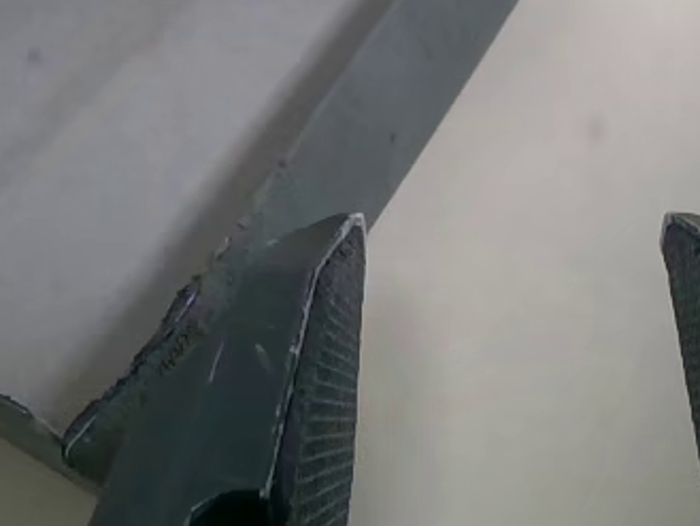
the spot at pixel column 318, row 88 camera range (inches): 6.6
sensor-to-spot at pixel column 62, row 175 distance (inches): 6.3
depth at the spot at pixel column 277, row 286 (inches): 3.1
